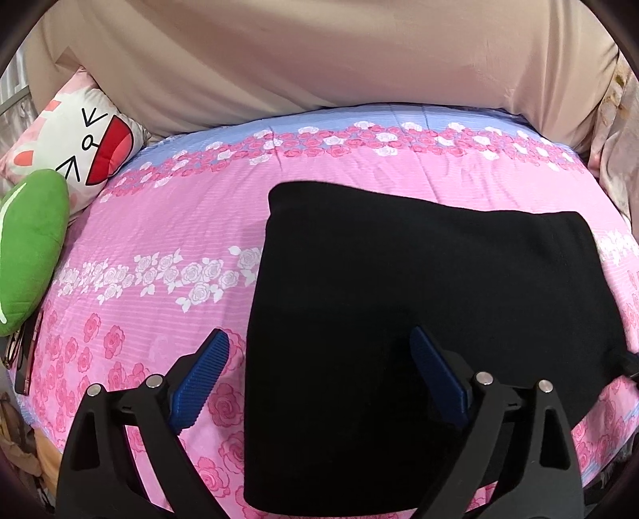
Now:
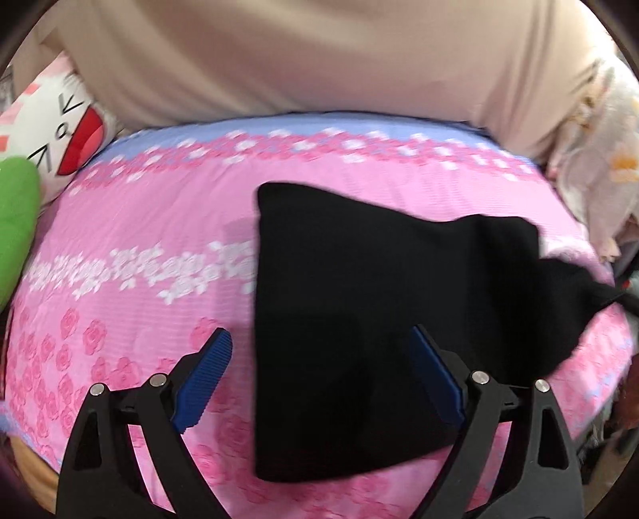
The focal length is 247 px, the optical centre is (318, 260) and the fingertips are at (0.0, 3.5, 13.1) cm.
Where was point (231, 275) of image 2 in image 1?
[249, 282]
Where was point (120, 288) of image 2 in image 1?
[140, 294]
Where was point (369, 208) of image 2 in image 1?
[401, 203]
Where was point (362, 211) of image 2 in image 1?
[390, 207]
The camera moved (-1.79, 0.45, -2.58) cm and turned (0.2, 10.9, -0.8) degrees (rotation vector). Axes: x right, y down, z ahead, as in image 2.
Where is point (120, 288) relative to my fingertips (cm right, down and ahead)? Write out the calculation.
Match in image 1: (140, 294)
Lens distortion: too large to triangulate
Depth by eye ≈ 20.4 cm
Right of the camera ≈ -21.7 cm
Down from the camera ≈ 3.1 cm
From the fingertips = (right, down, depth) − fingertips = (-21.7, 3.1, 20.4) − (0.0, 3.5, 13.1) = (-21.7, -0.4, 7.3) cm
Between the fingers? no
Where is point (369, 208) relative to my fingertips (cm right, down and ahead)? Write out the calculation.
Match in image 1: (401, 203)
Lens distortion: too large to triangulate
Depth by eye ≈ 25.3 cm
Right of the camera ≈ 5.4 cm
Down from the camera ≈ -5.5 cm
From the fingertips = (right, down, depth) − fingertips = (5.4, -5.5, 25.3) − (0.0, 3.5, 13.1) = (5.4, -9.0, 12.2) cm
Between the fingers? no
